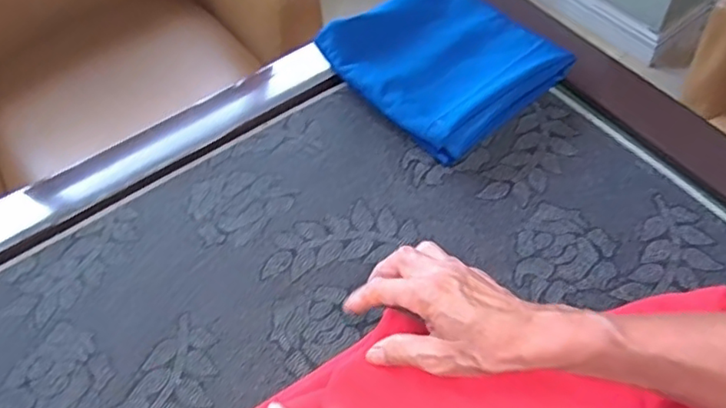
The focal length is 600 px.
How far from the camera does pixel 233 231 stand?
0.58 m

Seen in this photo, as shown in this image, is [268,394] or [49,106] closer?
[268,394]

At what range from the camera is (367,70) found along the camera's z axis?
2.084 ft

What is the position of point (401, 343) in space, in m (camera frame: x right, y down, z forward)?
(0.027, 0.099, 0.420)

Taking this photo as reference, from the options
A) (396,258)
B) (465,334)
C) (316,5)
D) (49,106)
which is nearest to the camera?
(465,334)

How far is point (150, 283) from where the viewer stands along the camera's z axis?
1.812ft

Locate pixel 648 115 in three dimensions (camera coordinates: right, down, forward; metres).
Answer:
(0.301, -0.093, 0.624)

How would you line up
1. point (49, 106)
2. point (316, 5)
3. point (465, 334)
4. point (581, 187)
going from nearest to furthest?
point (465, 334) → point (581, 187) → point (316, 5) → point (49, 106)

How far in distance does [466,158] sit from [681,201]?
206 millimetres

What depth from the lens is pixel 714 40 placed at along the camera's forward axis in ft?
3.12

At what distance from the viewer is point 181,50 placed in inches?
47.01

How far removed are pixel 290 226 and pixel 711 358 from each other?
0.37 meters

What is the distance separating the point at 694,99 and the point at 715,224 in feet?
1.92

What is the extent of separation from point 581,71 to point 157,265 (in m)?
0.48

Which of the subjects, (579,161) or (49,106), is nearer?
(579,161)

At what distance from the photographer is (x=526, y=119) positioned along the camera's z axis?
25.03 inches

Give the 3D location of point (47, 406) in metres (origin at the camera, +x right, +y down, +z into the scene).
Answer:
(-0.258, 0.166, 0.494)

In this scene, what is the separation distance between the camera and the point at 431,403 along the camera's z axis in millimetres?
443

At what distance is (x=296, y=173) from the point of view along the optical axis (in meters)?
0.61

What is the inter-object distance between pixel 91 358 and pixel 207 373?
0.10 meters

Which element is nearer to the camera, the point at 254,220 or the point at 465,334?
the point at 465,334

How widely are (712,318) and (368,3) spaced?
1.70 m

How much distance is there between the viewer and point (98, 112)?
1137 millimetres
